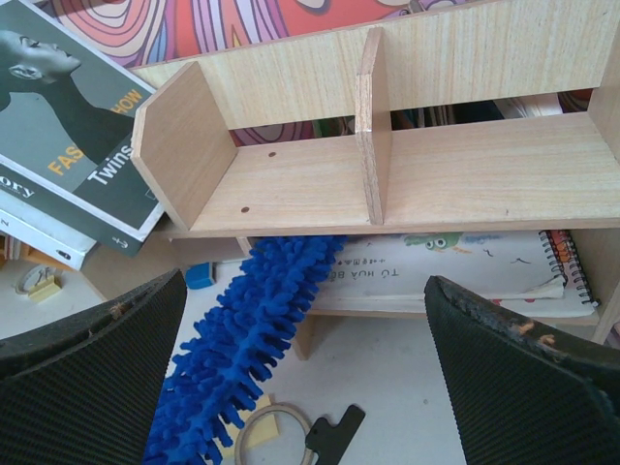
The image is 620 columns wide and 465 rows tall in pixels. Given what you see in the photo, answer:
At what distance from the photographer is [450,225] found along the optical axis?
0.30 metres

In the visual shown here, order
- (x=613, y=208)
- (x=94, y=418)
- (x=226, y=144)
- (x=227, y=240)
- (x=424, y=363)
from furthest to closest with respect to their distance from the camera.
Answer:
(x=227, y=240), (x=424, y=363), (x=226, y=144), (x=613, y=208), (x=94, y=418)

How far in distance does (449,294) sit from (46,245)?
35.8 cm

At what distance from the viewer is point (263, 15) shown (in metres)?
0.64

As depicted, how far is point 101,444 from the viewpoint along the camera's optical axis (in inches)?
3.56

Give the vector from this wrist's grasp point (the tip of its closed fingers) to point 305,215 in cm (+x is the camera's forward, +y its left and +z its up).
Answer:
(19.9, 0.1, 3.7)

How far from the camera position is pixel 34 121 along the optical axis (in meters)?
0.33

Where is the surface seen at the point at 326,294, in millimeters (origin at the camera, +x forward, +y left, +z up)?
(423, -20, -63)

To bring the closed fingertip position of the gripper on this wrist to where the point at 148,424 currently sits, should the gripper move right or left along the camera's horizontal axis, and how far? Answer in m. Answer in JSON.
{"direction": "left", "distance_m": 0.048}

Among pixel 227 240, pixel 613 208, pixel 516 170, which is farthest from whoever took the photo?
pixel 227 240

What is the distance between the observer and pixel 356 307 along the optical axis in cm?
41.2

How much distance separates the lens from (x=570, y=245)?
1.264 ft

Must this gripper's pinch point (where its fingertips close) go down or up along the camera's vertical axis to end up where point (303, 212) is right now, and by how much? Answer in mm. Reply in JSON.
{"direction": "up", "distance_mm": 39}

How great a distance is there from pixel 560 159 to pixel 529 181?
39mm

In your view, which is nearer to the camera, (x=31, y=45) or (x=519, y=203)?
(x=519, y=203)

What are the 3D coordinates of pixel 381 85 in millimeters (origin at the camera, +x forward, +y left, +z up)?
(312, -59, 123)

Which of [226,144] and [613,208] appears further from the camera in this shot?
[226,144]

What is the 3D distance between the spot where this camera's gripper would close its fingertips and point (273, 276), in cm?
19.7

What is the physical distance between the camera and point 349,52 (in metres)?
0.35

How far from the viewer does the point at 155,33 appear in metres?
0.65

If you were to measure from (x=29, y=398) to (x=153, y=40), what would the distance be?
2.410ft

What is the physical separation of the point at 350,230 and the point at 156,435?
21.6cm

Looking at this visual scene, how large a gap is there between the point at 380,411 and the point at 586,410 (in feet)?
1.41

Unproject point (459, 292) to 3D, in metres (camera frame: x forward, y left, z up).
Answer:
(0.121, -0.048, -0.018)

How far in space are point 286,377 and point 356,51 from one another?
1.311ft

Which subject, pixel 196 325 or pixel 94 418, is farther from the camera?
pixel 196 325

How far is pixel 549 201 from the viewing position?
0.960 feet
